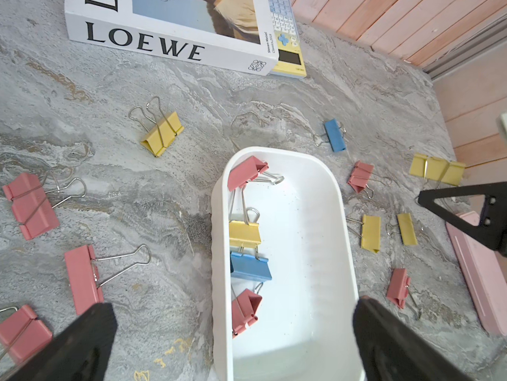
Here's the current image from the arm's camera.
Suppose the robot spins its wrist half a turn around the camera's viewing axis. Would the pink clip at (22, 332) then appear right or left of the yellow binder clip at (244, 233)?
right
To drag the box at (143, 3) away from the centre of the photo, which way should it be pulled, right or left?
left
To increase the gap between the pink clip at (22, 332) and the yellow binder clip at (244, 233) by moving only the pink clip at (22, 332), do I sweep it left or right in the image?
left
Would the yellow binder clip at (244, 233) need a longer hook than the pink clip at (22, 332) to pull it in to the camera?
yes
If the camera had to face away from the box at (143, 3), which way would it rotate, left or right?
right
